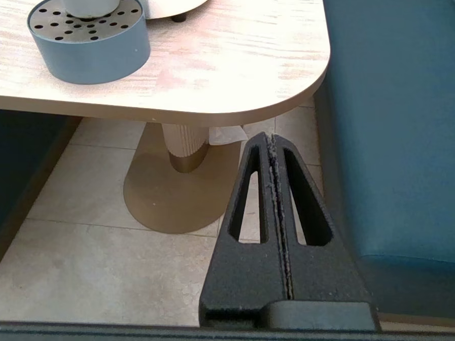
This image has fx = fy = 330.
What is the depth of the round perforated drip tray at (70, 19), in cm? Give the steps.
Actual span ≈ 11.6 cm
Edges: (28, 22), (140, 16)
Apparent span = √((140 - 28)² + (22 - 16)²) = 112 px
Distance = focal length × actual span / apparent span = 330 × 11.6 / 112 = 34.2 cm
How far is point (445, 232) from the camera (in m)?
0.578
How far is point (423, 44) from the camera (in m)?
0.938
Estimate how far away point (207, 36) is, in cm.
41.4
